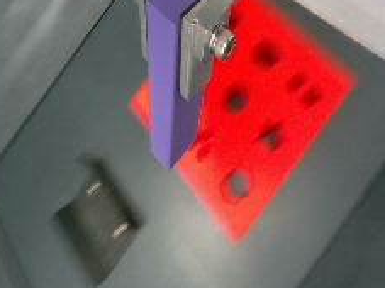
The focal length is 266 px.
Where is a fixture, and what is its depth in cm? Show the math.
Position in the image: (104, 218)
Edges: (67, 235), (126, 201)
Size in pixels = √((126 - 67)² + (235 - 201)²) = 68 px
Physical size ≈ 11.4 cm
Distance = focal length · physical size / size in pixels = 266 · 11.4 / 68 = 44.6 cm
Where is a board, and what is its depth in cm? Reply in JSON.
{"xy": [265, 95], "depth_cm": 38.7}
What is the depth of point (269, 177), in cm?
36.7
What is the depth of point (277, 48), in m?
0.396
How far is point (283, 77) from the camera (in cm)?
38.4
